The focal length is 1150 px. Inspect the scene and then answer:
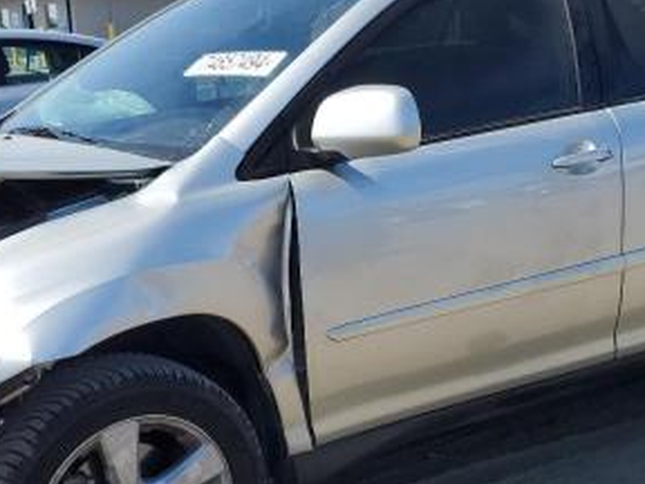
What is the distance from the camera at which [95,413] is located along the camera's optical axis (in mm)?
2831

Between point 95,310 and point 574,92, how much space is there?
1846 millimetres

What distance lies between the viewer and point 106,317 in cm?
286

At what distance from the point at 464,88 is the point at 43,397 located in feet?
5.46

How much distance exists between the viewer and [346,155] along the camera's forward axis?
325cm

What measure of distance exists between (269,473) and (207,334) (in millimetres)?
544

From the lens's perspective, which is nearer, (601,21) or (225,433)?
(225,433)

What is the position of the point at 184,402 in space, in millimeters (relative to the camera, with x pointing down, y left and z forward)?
(418, 359, 2983)

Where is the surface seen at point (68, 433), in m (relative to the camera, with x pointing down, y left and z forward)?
(0.47, 0.62, 2.80)

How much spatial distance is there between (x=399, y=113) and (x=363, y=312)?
59 centimetres

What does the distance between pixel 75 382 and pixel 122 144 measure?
3.10 ft

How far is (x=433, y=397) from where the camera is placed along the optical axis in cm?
357

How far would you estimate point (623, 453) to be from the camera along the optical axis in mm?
4214

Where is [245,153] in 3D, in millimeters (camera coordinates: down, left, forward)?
(-246, 215, 3210)

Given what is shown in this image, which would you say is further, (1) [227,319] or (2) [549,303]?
(2) [549,303]

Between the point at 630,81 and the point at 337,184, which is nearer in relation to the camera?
the point at 337,184

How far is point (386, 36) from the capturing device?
3.52 metres

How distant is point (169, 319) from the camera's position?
3.03m

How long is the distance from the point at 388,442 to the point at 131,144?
120cm

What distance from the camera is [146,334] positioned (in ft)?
10.1

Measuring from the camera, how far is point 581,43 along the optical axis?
3.91 meters
